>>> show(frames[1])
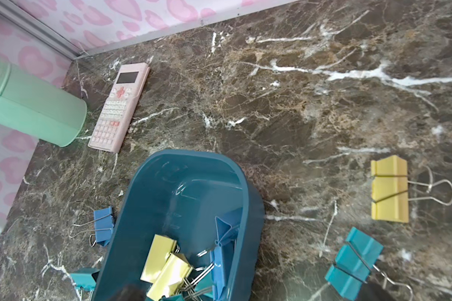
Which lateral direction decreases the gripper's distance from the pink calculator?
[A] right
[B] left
B
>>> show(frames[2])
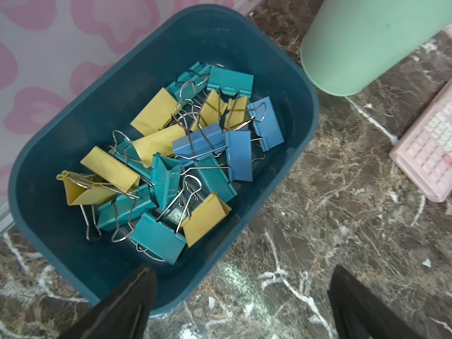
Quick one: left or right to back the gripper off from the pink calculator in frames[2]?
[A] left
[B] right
A
